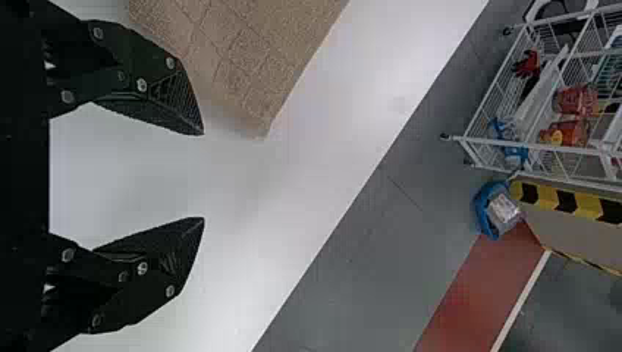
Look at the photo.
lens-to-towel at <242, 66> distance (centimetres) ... 25.2
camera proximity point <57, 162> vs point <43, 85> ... point <43, 85>
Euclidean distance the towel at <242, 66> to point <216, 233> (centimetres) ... 13.9
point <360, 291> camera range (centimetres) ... 149.1
